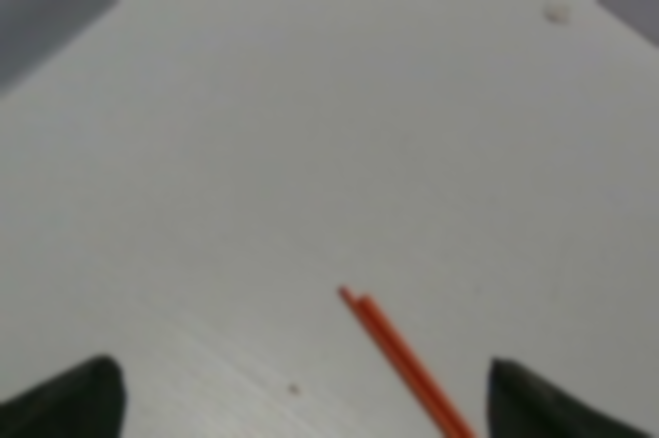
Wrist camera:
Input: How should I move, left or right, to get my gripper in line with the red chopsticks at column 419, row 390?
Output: right
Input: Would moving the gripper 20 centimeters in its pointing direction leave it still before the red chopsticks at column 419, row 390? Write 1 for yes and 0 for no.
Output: 0
